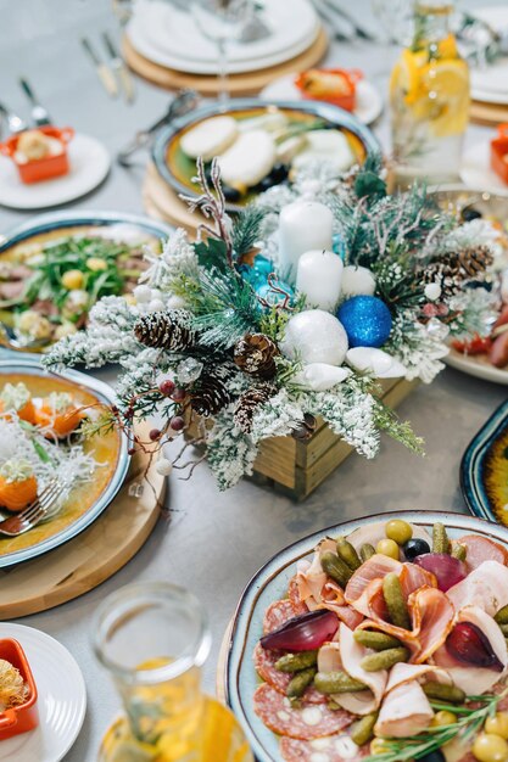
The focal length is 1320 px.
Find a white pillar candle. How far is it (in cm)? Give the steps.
Position in the image: (302, 234)
Edge pixels: (282, 278), (317, 202)
Size in pixels = √((317 − 282)² + (278 − 202)²) = 84 px
Real size ≈ 8.8 cm
Distance from the camera = focal length × real size / size in pixels = 1320 × 8.8 / 84 = 138.3 cm
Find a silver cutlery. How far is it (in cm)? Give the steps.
Position in the image: (150, 133)
Edge pixels: (118, 162), (195, 91)
Size in pixels = √((195 − 118)² + (162 − 91)²) = 105 px
Real size ≈ 15.3 cm
Distance from the camera = focal length × real size / size in pixels = 1320 × 15.3 / 105 = 192.3 cm
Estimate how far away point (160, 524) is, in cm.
142.4
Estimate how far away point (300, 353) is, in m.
1.343
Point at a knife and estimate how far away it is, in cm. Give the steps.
Position in the image: (119, 68)
Edge pixels: (104, 32), (132, 101)
Size in pixels = √((132 − 104)² + (101 − 32)²) = 74 px
Real size ≈ 11.6 cm
Distance from the camera = focal length × real size / size in pixels = 1320 × 11.6 / 74 = 206.9 cm
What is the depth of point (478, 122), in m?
1.947
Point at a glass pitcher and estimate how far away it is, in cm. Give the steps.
Position in the image: (162, 679)
Edge pixels: (132, 584), (188, 761)
Size in pixels = √((188 − 132)² + (761 − 584)²) = 186 px
Real size ≈ 14.8 cm
Distance from the camera = focal length × real size / size in pixels = 1320 × 14.8 / 186 = 105.0 cm
